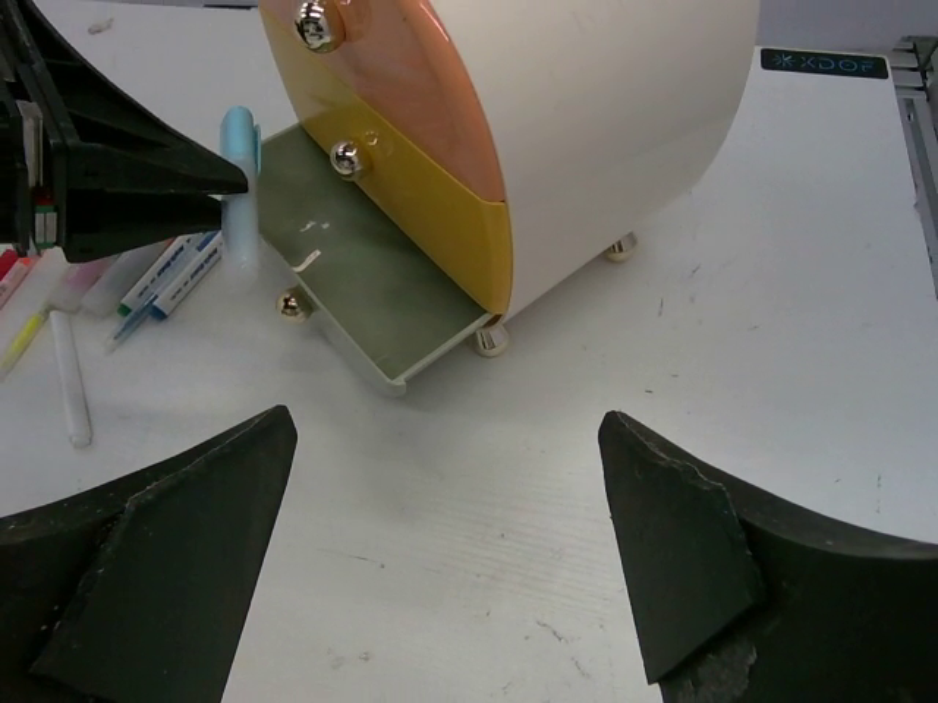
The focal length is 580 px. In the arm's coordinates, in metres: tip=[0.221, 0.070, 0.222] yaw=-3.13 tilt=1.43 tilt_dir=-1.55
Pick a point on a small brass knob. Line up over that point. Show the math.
Small brass knob: at (320, 28)
Going straight down, the gripper lands at: (488, 577)
Offset right in the image ≈ -0.060 m
Offset up in the image ≈ 0.187 m
Image right, in the arm's axes = (cos(yaw), sin(yaw)) = (cos(-3.13), sin(-3.13)) = (-1.000, -0.012)
Image up, in the arm's axes = (-sin(yaw), cos(yaw)) = (0.012, -1.000)
Move = offset right * image right + offset up * image up = -0.060 * (-1.000, -0.012) + 0.187 * (0.012, -1.000) = (0.062, -0.186) m
New position = tip + move = (0.221, 0.070) + (0.062, -0.186) = (0.283, -0.116) m
Length of the move = sqrt(0.062^2 + (-0.186)^2) = 0.196 m
Lined up before moving (within 0.02 m)? 0.196 >= 0.02, so no
